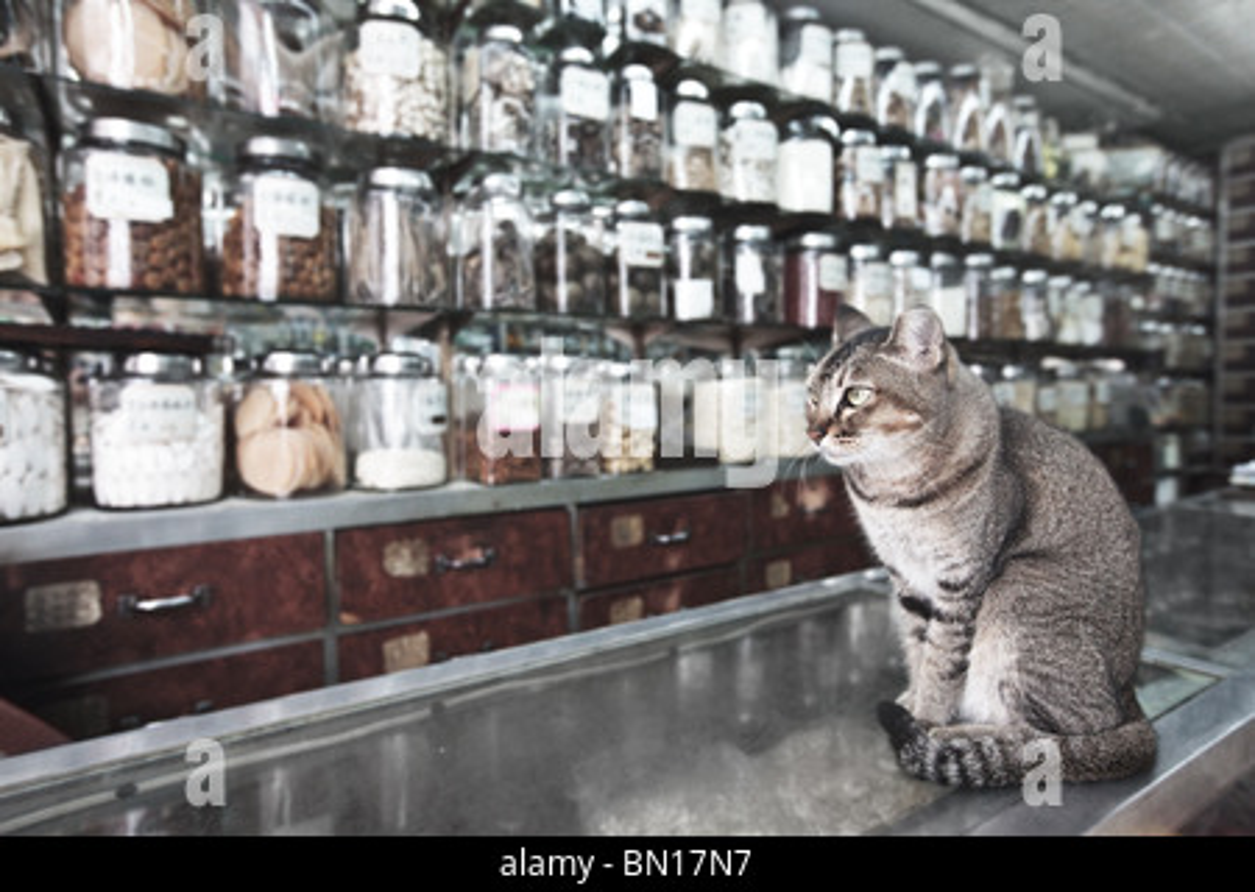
The glass jar located at (132,210) width (centimeters)? Number only. -> 19.1
How far away does the wooden drawer located at (179,689) sit from the point where this was shot (centimeters)? Number only. -> 109.7
Could you tell me how far apart the jar lid located at (132,132) and the wooden drawer located at (179,689) really are (centimeters)? Number only. -> 73.5
the depth at the jar lid located at (132,132) (centimeters)? Number only. -> 112.5
